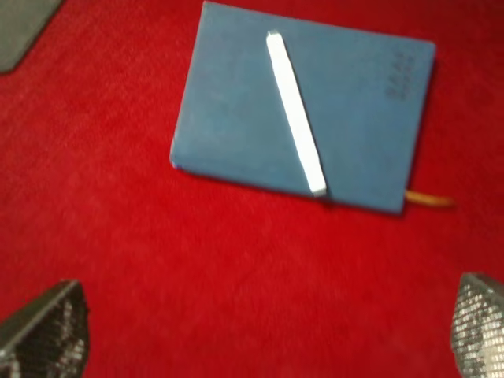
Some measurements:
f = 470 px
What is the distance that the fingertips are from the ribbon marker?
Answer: About 34.4 centimeters from the ribbon marker.
